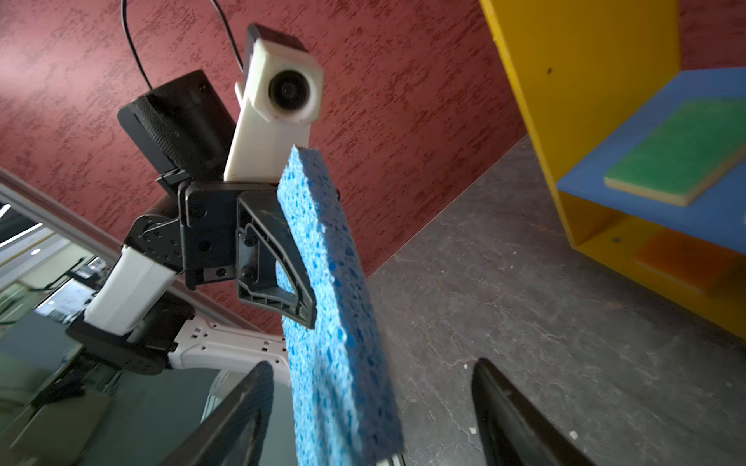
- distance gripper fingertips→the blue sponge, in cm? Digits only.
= 2.0
